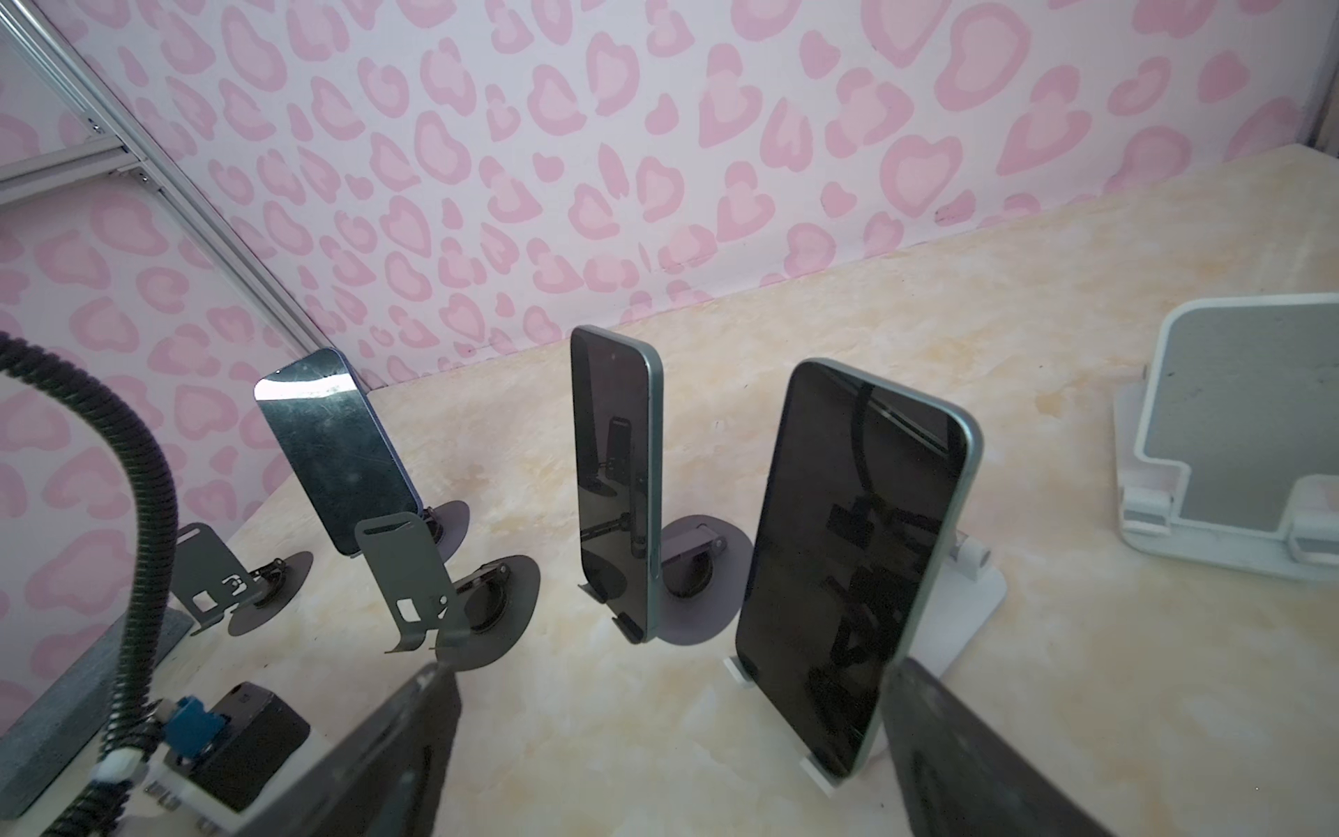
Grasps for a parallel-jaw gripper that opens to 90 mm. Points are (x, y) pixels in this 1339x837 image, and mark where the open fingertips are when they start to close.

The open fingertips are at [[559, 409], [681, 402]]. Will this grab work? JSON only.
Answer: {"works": false, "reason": "slips"}

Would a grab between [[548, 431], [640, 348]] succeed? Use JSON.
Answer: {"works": true}

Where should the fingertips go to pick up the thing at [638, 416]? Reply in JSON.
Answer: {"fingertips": [[554, 455], [672, 362]]}

